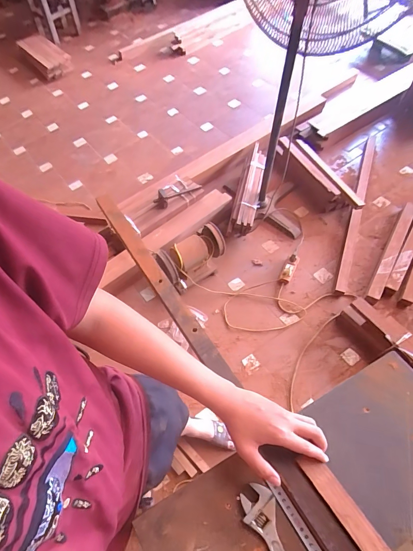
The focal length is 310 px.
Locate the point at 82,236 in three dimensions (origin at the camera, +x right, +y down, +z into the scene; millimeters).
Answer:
(-122, -35, 303)

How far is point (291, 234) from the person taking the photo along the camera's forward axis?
185.3cm

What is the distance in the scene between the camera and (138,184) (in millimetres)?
2077

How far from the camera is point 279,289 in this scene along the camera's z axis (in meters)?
1.62

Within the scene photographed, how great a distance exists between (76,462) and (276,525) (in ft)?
1.01

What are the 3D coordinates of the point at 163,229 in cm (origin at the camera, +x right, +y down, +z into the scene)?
(-23.3, -21.7, 167.2)

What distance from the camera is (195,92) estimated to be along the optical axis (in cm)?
265.5

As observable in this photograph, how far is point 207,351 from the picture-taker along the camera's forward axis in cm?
51.5

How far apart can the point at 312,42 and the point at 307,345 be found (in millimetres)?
1221

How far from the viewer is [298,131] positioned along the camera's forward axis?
234.6cm

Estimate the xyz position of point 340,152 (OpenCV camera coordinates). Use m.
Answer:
(0.844, -0.747, 2.271)

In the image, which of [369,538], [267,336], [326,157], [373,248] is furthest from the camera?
[326,157]

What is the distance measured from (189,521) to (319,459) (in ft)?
0.67

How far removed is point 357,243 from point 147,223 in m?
1.15

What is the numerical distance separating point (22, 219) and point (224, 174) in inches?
75.28

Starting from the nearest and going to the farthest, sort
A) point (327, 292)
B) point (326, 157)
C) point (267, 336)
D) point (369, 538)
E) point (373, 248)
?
1. point (369, 538)
2. point (267, 336)
3. point (327, 292)
4. point (373, 248)
5. point (326, 157)

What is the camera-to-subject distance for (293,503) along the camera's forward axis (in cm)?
39.9

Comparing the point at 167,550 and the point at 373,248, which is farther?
the point at 373,248

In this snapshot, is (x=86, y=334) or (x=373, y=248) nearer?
(x=86, y=334)

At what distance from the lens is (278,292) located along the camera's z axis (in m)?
1.61

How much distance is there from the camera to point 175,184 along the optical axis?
5.826 feet

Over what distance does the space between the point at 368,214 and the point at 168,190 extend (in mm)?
1171

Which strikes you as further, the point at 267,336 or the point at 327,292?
the point at 327,292
